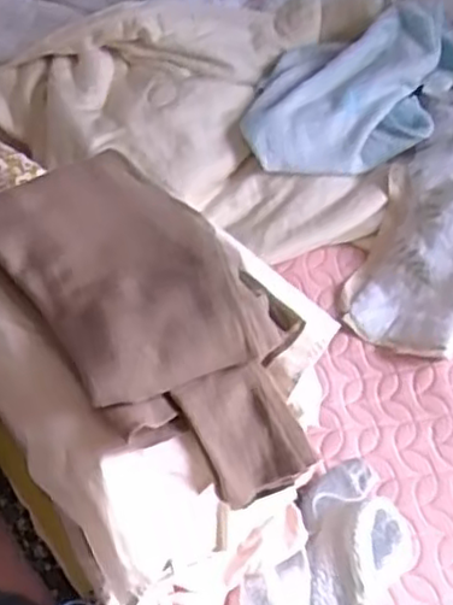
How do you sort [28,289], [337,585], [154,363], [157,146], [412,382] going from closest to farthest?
[154,363] < [28,289] < [337,585] < [412,382] < [157,146]

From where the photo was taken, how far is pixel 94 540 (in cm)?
52.2

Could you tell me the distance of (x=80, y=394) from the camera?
53.1 centimetres

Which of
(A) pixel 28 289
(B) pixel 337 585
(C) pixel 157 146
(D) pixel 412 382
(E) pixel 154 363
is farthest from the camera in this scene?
(C) pixel 157 146

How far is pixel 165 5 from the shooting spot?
102.0 centimetres

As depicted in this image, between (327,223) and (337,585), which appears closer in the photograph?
(337,585)

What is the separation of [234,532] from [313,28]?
0.676 metres

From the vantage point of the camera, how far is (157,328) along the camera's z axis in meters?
0.519

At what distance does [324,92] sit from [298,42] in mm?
114

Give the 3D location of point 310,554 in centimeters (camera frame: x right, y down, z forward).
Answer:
(7.3, 22.3, 69.4)

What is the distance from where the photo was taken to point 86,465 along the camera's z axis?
0.522 m

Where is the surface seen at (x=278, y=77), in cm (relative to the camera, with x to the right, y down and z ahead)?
(6.3, -27.8, 99.3)

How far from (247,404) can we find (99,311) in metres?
0.119

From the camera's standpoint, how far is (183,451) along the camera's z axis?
528 millimetres

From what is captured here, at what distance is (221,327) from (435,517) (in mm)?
377

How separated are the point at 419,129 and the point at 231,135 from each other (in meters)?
0.221

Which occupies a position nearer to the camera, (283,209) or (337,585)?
(337,585)

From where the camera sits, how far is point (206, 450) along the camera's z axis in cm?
53.0

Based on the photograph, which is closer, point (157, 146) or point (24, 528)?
point (24, 528)

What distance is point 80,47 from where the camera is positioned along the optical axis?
1002 millimetres

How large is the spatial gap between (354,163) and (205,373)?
0.515m

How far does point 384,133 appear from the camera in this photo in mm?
965

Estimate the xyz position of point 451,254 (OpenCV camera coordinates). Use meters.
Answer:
(0.249, -0.052, 0.906)
